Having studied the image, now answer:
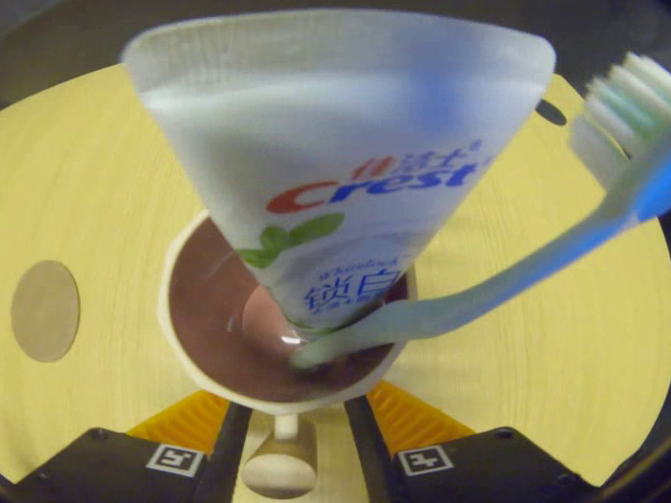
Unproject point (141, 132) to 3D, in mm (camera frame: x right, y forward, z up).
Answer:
(-182, 227, 128)

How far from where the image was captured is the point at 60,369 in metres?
0.143

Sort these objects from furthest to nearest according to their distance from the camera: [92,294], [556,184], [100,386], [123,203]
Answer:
1. [556,184]
2. [123,203]
3. [92,294]
4. [100,386]

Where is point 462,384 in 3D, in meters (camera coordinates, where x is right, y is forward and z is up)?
(0.082, 0.165, -0.095)

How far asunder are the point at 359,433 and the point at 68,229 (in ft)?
0.885

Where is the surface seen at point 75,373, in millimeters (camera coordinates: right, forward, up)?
(-185, 145, -106)

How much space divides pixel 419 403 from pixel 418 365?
6.5 cm

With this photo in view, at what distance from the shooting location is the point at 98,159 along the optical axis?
0.703 ft

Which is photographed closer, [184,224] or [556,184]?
[184,224]

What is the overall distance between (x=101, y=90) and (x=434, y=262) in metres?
0.443

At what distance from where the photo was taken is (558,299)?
188 millimetres

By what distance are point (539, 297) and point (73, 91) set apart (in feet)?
2.018

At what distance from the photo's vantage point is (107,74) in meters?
0.271

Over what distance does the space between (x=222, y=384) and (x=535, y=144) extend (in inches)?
13.21

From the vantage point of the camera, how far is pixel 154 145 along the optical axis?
0.221 m

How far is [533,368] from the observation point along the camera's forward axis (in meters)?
0.169

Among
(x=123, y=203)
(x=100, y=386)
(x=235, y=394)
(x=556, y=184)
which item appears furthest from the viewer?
(x=556, y=184)

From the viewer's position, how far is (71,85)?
266 mm

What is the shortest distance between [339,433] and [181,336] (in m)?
0.128

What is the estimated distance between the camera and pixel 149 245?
187 mm

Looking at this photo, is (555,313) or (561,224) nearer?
(555,313)

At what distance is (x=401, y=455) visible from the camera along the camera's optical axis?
0.224 feet

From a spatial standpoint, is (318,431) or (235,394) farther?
(318,431)
